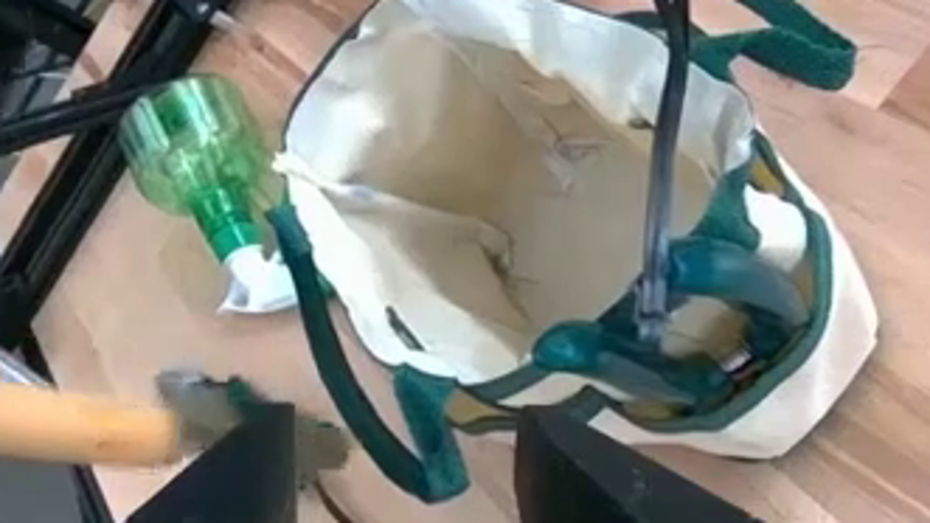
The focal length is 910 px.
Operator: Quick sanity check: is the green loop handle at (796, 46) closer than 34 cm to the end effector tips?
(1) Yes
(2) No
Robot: 1
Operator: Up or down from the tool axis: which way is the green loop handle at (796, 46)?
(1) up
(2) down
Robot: 1
